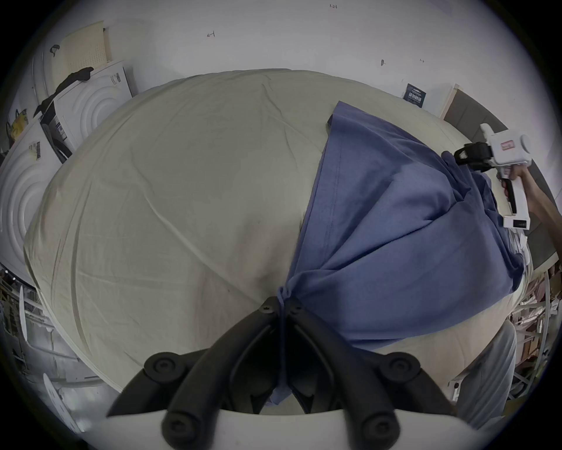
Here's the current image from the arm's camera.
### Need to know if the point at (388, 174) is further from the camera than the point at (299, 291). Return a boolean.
true

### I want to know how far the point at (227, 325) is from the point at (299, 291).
approx. 5.6 cm

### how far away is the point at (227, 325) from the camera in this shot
approx. 9.6 cm

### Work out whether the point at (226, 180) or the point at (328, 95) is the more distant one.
the point at (328, 95)

